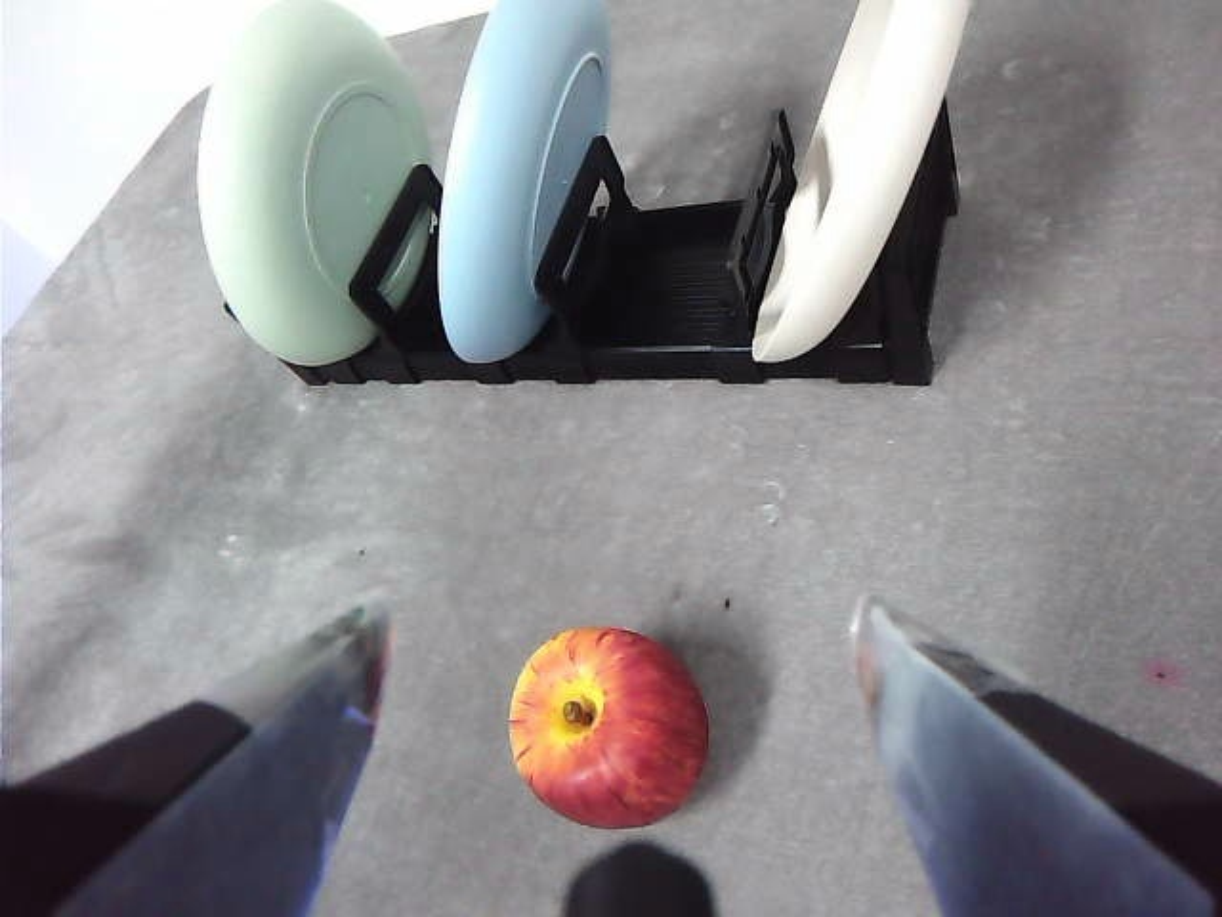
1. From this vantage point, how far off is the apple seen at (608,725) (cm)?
Approximately 29.4cm.
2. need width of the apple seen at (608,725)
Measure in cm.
About 7.2cm.
